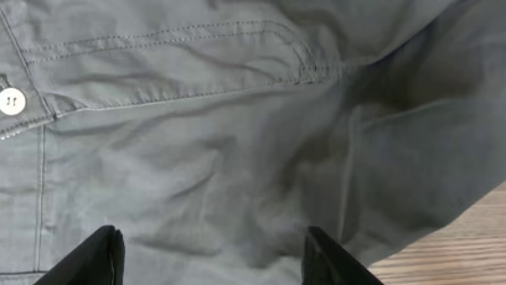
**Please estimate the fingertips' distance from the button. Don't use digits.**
seven inches

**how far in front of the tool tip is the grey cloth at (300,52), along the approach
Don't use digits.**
seven inches

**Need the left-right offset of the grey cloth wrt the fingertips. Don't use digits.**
two inches to the right

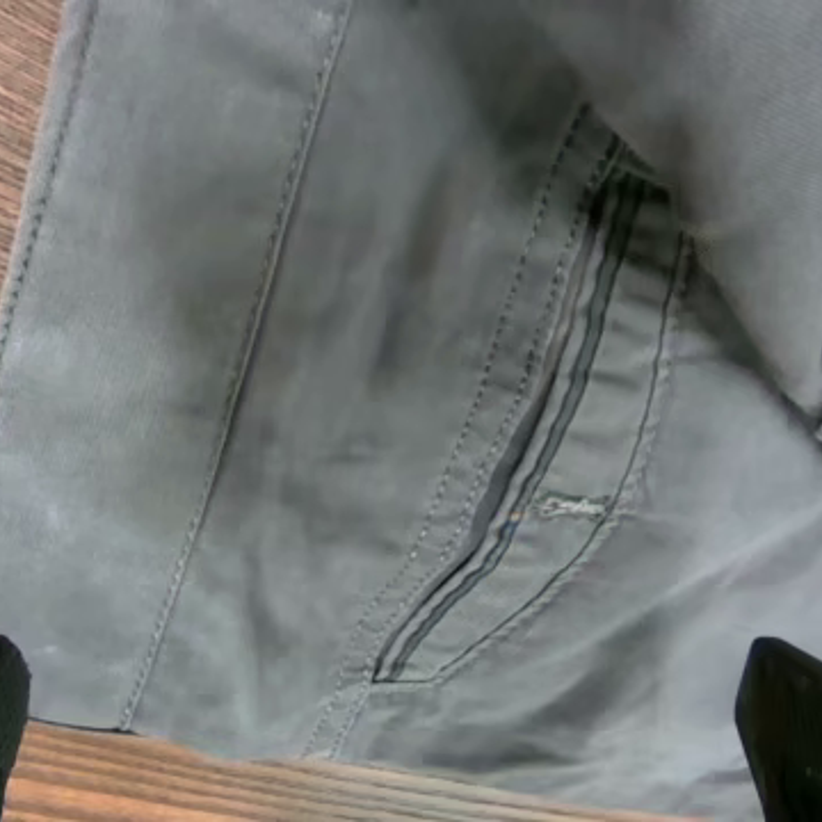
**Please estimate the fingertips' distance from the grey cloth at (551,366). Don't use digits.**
four inches

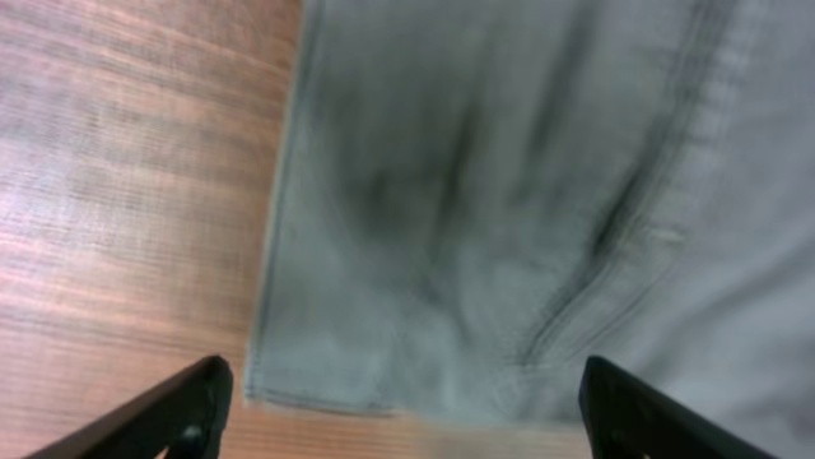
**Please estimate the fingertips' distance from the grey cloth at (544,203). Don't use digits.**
three inches

